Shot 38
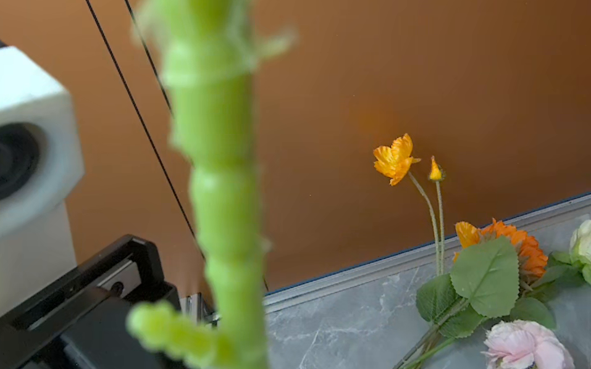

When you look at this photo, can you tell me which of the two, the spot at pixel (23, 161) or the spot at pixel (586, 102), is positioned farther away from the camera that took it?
spot at pixel (586, 102)
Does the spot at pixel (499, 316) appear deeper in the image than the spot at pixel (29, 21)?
yes
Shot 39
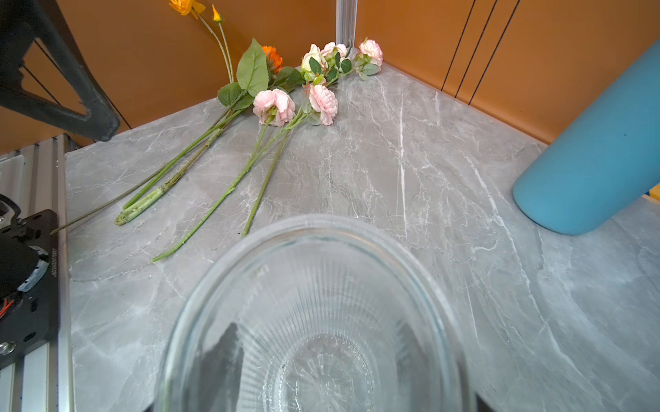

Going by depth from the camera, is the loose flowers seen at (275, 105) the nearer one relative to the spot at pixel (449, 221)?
no
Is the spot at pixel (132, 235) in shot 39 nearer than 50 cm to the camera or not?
yes
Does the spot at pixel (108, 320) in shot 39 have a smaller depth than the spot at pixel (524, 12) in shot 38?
yes
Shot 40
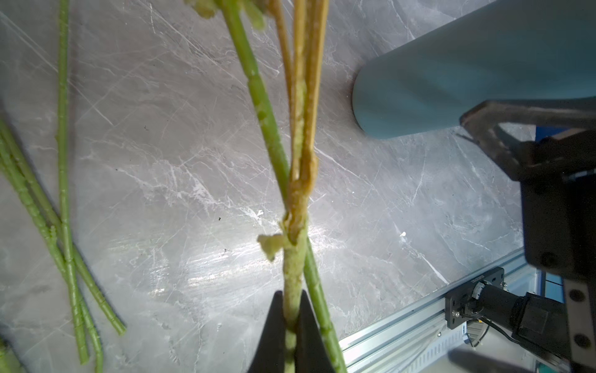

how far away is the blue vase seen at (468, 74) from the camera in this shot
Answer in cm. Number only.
16.3
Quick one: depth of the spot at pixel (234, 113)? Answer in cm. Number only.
22.4
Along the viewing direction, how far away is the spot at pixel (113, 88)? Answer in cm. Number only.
18.2
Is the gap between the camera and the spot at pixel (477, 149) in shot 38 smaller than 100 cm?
yes
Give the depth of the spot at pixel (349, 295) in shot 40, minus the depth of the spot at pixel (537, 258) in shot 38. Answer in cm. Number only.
-17.7
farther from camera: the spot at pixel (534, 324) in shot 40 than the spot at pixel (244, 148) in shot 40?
yes
